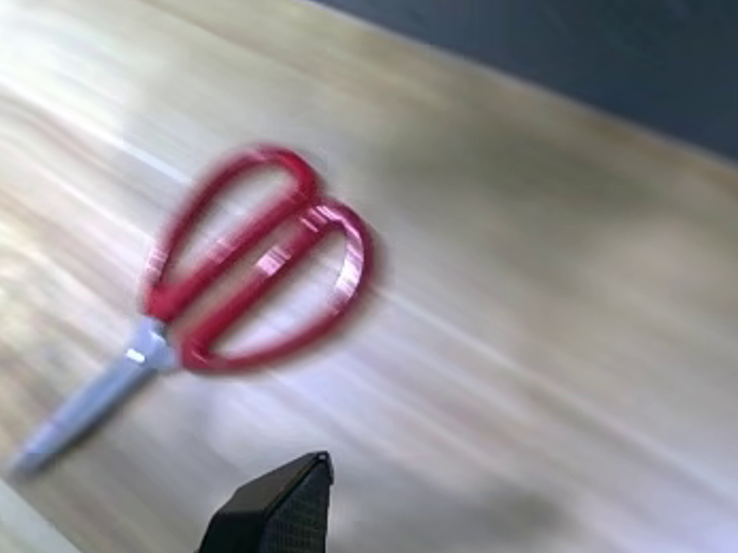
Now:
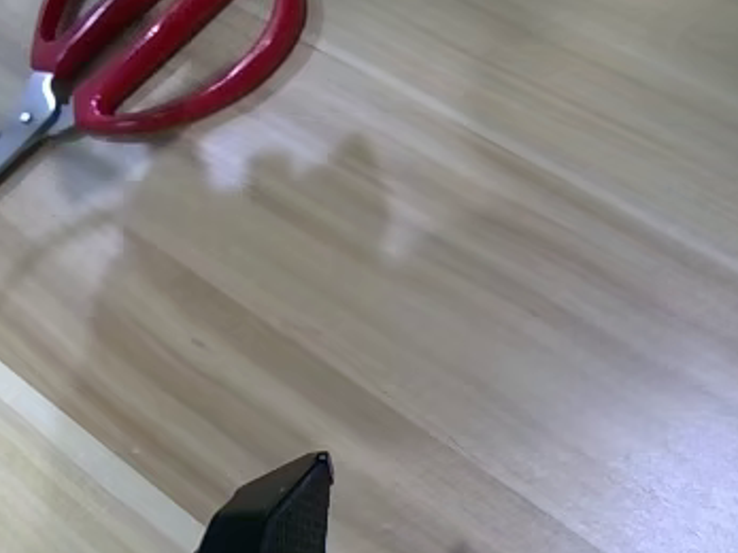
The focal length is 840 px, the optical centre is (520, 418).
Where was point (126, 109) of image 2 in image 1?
[221, 350]
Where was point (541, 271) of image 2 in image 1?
[588, 508]
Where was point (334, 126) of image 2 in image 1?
[405, 371]
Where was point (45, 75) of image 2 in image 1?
[151, 319]
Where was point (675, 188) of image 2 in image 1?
[705, 434]
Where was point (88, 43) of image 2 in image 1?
[187, 291]
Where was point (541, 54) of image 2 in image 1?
[584, 311]
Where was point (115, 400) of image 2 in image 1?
out of view
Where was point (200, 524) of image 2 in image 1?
out of view
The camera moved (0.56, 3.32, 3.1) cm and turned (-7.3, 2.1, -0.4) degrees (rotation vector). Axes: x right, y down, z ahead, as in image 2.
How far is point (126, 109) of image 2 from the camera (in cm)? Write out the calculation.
In image 1: (221, 350)
Lens distortion: small
Without the rotation = (221, 350) rotated by (7.3, -2.1, 0.4) degrees = (181, 237)
Disparity in y = 237 - 109 = 128 px
Pixels from centre = 237 - 418 = -181 px
Depth = (focal length × move down - pixels from centre × move ahead) / disparity = (840 × 3.32 - (-181) × 3.1) / 128 = (2788.8 - (-561.1)) / 128 = 3349.9 / 128 = 26.2 cm
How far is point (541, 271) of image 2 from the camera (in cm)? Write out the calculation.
In image 1: (588, 508)
Lens distortion: small
Without the rotation = (588, 508) rotated by (7.3, -2.1, 0.4) degrees = (557, 401)
Disparity in y = 401 - 271 = 130 px
Pixels from centre = 401 - 418 = -17 px
Depth = (focal length × move down - pixels from centre × move ahead) / disparity = (840 × 3.32 - (-17) × 3.1) / 130 = (2788.8 - (-52.7)) / 130 = 2841.5 / 130 = 21.9 cm
